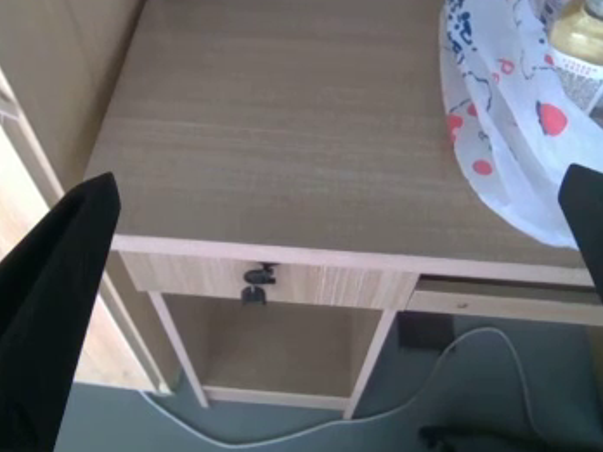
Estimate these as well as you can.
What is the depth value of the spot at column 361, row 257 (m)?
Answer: 0.482 m
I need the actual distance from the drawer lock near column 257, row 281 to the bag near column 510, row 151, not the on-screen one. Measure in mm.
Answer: 240 mm
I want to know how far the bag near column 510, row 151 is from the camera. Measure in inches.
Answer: 18.9 in
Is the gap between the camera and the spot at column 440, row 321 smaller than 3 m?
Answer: Yep
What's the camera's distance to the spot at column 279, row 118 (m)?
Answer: 0.558 m
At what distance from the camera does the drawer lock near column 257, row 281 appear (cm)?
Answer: 52.0 cm
